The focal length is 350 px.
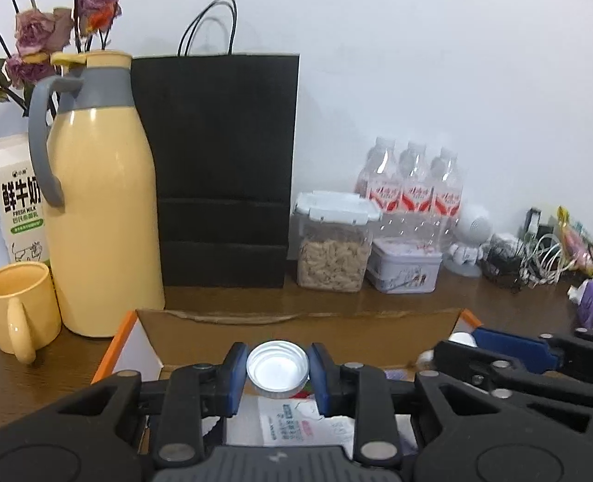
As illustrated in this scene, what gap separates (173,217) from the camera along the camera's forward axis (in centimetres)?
45.4

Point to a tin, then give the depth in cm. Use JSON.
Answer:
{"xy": [404, 267], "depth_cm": 50.0}

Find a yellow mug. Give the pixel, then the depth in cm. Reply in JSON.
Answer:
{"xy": [19, 309], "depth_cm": 25.3}

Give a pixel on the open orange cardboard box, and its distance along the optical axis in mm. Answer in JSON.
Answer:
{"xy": [300, 317], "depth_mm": 300}

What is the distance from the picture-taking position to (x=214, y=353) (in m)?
0.304

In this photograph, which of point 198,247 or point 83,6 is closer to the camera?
point 83,6

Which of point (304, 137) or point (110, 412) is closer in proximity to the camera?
point (110, 412)

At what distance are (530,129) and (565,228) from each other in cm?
24.9

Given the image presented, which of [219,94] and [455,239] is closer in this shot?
[219,94]

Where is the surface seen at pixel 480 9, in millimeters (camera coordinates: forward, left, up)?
(492, -365, 461)

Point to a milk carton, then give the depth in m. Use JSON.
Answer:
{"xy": [17, 198], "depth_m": 0.343}

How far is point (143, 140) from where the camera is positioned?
1.106 feet

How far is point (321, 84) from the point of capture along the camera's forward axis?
524 millimetres

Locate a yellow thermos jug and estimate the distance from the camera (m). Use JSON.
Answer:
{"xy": [97, 198], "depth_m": 0.295}

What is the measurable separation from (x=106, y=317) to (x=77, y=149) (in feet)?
0.597

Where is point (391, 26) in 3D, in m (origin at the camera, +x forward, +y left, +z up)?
(0.498, -0.167, 0.372)

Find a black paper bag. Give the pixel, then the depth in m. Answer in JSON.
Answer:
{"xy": [222, 166], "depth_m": 0.441}

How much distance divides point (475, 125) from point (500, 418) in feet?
2.138

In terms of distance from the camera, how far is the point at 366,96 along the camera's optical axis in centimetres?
53.8

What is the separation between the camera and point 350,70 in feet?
1.707

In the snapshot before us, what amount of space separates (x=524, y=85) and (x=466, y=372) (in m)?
0.697

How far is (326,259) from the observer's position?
482mm

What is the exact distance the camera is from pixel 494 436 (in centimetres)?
5.6
